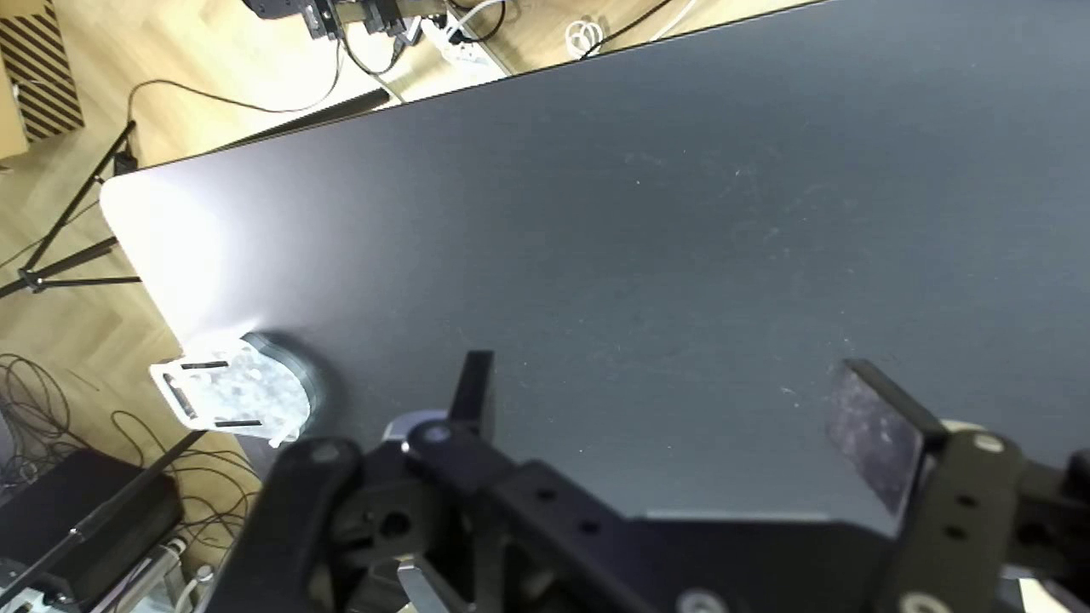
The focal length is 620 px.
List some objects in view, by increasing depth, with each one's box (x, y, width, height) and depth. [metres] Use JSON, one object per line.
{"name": "clear plastic object", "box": [150, 335, 165, 112], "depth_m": 0.942}
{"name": "white cable", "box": [565, 20, 40, 40], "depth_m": 1.330}
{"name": "white power strip", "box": [422, 12, 90, 71], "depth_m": 1.414}
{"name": "black tripod", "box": [0, 121, 141, 178], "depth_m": 1.511}
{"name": "cardboard box", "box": [0, 0, 83, 158], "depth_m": 1.776}
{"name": "black box", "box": [0, 450, 181, 163], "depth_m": 2.338}
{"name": "black cable", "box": [0, 353, 260, 197], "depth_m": 2.595}

